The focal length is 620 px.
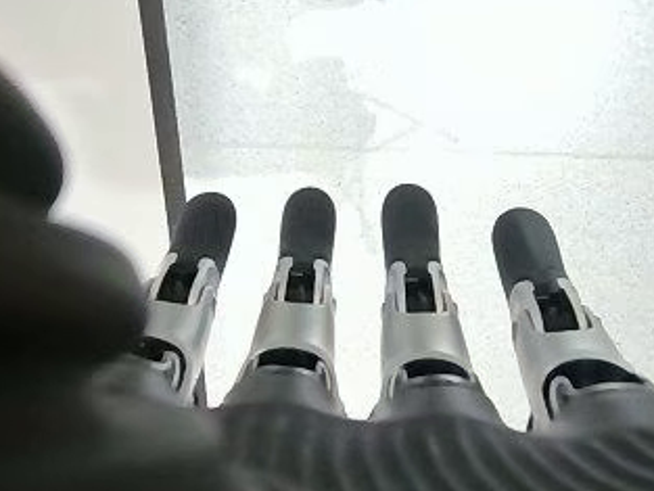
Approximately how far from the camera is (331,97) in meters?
0.52

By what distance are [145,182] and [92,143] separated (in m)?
0.08

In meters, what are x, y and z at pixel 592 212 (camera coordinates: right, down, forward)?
(0.228, -0.029, 0.541)

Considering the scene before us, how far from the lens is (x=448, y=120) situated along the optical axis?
0.52 meters

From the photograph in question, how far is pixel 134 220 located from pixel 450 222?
274 mm

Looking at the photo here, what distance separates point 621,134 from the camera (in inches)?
20.12

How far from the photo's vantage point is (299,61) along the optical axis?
1.689 ft

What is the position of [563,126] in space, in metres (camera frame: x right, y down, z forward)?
(0.194, -0.099, 0.514)

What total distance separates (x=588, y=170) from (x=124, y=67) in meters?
0.38

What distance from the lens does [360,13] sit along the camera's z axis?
0.49 meters

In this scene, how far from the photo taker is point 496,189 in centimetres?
54.3

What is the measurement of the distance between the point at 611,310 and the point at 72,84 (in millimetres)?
486

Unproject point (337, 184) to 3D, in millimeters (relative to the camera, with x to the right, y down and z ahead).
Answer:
(10, -55, 555)

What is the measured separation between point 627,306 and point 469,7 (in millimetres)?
301

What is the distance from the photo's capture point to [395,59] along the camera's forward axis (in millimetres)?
507

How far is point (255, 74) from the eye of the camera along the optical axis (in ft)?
1.71

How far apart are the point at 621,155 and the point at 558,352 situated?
1.586ft

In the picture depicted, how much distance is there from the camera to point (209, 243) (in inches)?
4.88
